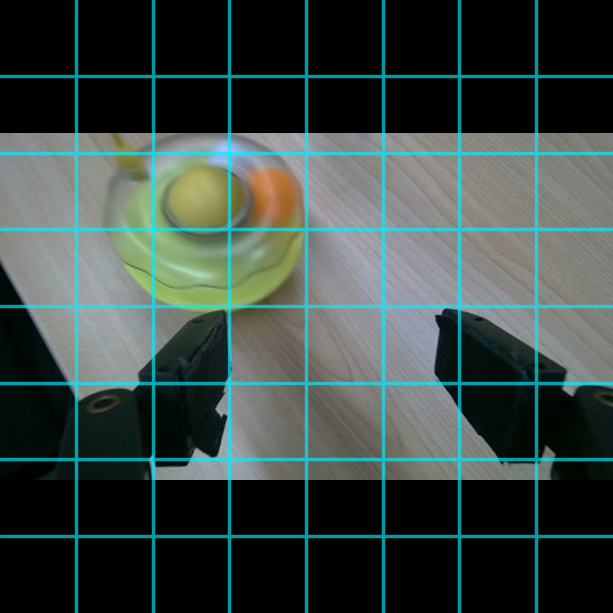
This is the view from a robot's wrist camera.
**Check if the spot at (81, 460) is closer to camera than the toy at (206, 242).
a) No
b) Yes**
b)

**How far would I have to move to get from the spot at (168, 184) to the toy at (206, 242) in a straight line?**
3.3 centimeters.

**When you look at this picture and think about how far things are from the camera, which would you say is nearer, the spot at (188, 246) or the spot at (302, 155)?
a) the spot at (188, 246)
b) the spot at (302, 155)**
a)

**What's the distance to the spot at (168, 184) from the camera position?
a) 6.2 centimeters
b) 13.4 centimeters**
b)

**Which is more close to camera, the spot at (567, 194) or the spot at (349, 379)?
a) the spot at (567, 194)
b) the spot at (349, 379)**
b)

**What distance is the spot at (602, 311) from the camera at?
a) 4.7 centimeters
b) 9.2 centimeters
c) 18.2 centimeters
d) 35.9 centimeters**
c)

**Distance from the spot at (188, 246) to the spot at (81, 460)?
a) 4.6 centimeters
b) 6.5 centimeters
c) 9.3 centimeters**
c)

